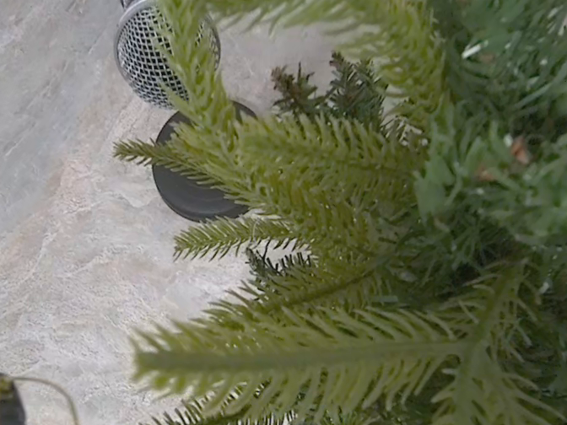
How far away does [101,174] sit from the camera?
0.56 m

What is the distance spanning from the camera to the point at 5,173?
22.39 inches

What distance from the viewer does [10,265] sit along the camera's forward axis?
529mm

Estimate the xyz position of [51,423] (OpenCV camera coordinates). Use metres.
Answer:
(-0.201, 0.172, 0.468)

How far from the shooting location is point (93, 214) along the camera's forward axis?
0.54 metres

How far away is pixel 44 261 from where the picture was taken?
52.8 cm

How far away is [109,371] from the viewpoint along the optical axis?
0.48 m

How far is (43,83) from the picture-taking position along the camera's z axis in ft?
1.99

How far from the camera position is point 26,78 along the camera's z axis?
0.61m

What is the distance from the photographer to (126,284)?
51.4cm
